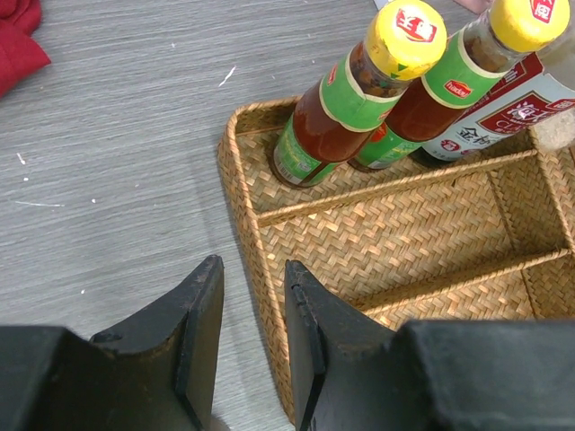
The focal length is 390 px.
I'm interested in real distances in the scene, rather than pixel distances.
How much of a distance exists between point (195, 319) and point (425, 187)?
328mm

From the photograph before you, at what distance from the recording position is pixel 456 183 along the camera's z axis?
38.1 centimetres

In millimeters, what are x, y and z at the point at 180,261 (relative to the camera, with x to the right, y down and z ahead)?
(-88, 38, 312)

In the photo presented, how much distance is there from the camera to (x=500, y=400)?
0.104 ft

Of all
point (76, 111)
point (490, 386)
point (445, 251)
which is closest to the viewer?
point (490, 386)

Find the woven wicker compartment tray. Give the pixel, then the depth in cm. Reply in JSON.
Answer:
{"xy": [242, 180], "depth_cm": 27.1}

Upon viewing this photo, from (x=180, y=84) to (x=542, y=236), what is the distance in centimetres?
34.1

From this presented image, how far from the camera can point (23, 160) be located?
0.296 m

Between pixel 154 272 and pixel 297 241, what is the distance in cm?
12.2

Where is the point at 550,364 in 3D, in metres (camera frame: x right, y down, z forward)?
(0.022, 0.012, 0.034)

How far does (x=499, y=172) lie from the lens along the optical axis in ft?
1.240

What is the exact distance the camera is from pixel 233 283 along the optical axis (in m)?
0.319

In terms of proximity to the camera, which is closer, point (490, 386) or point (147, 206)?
point (490, 386)

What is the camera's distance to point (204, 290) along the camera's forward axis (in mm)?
104

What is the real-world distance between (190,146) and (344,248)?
160 millimetres

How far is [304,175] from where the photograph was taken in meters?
0.299

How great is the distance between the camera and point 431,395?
0.032 meters

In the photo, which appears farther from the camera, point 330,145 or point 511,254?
point 511,254
